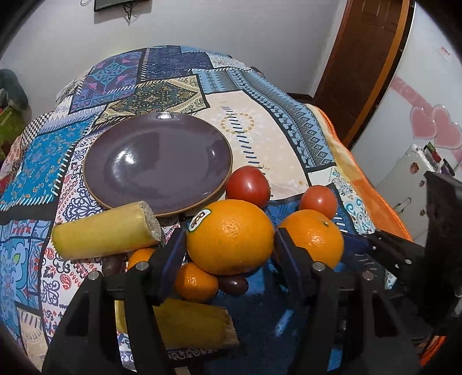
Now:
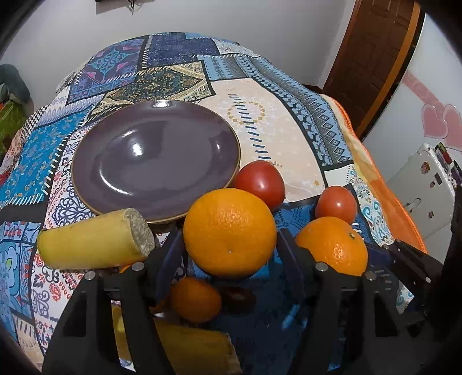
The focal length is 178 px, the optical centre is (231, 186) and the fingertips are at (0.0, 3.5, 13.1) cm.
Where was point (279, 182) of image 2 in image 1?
[265, 184]
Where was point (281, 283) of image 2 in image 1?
[271, 267]
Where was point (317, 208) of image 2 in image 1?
[300, 204]
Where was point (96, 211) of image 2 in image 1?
[108, 206]
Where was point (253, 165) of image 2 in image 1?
[243, 170]
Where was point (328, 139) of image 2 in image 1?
[311, 145]
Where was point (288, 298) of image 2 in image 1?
[278, 282]
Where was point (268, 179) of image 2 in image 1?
[256, 182]
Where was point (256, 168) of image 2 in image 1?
[245, 173]
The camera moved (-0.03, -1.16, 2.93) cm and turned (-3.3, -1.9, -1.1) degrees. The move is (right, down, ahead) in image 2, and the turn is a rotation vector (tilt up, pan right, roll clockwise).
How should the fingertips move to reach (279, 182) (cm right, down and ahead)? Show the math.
Match in image 1: (265, 184)
Lens distortion: small
With the camera's turn undone = (265, 184) rotated by (3.3, 1.9, 1.1) degrees = (271, 174)
Parallax in x = 271 - 279 = -8 px, too small to triangulate
Depth ~ 14.8 cm
Right of the camera = (x - centre x) * depth / focal length = (279 - 231) * 14.8 / 178 = 4.0 cm
Down from the camera = (y - centre y) * depth / focal length = (182 - 186) * 14.8 / 178 = -0.3 cm
From the fingertips = (right, down, depth) - fingertips = (4.0, -0.3, 14.8) - (0.0, 3.5, 13.1) = (4.0, -3.8, 1.7) cm
Would the fingertips close on that exact spot? no
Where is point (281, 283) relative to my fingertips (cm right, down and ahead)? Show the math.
Match in image 1: (271, 267)
Lens distortion: too large to triangulate
Depth ~ 12.5 cm
Right of the camera ~ 4.0 cm
Down from the camera ~ 7.9 cm
From the fingertips = (right, down, depth) - fingertips = (4.0, 7.9, 12.5) - (0.0, 3.5, 13.1) = (4.0, 4.4, -0.6) cm
Would the fingertips close on that exact spot? no
